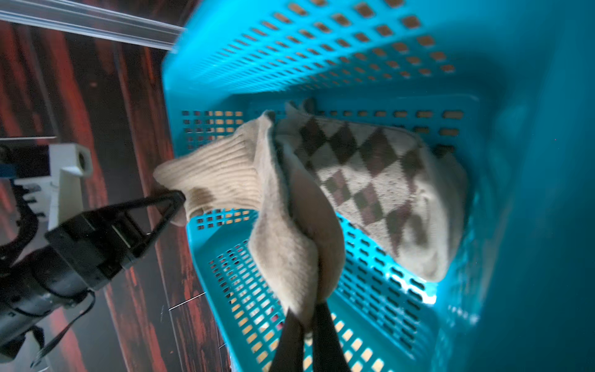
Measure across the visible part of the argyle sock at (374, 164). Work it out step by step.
Actual size ≈ 12.0 cm
Edges: (317, 116), (461, 239)
Size in the image = √((461 − 317)² + (239 − 116)²) = 189 px
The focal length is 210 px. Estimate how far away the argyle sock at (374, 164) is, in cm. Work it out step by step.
Distance from the camera = focal length × actual size / size in the image = 210 × 12.0 / 189 = 13.3 cm
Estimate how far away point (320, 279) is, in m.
0.083
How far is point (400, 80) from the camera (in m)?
0.125
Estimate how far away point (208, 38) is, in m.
0.126
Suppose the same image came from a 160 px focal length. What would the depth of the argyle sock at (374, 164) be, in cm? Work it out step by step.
Distance from the camera = focal length × actual size / size in the image = 160 × 12.0 / 189 = 10.2 cm
